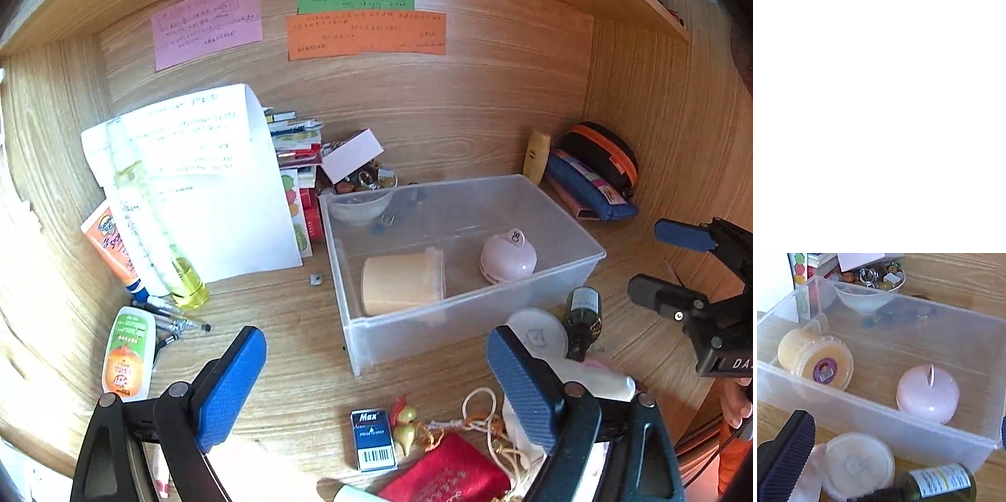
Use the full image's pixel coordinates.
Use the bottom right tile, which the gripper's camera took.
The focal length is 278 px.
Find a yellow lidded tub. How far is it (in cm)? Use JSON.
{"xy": [814, 359], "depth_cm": 24.4}
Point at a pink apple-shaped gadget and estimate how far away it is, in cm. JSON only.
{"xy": [927, 394], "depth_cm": 25.3}
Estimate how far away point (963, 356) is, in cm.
34.1
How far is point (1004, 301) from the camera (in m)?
0.41
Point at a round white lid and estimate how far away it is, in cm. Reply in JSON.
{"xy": [858, 466], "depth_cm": 20.4}
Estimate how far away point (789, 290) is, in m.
0.36
